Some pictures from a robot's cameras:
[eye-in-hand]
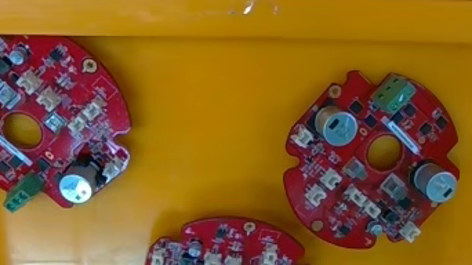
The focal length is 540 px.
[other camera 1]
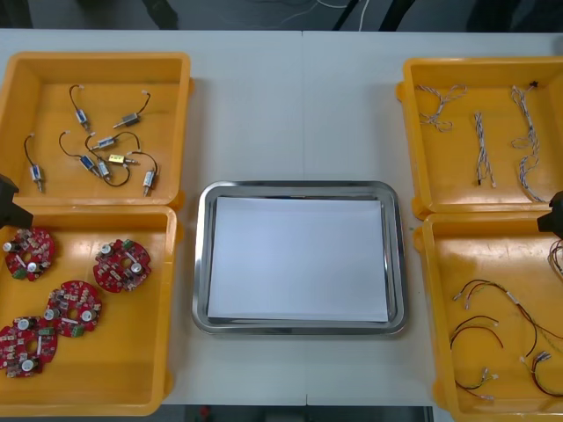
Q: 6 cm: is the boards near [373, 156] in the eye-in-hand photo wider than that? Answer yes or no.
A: Yes
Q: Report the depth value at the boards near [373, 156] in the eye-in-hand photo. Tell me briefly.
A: The boards near [373, 156] in the eye-in-hand photo sits 27.6 cm from the camera.
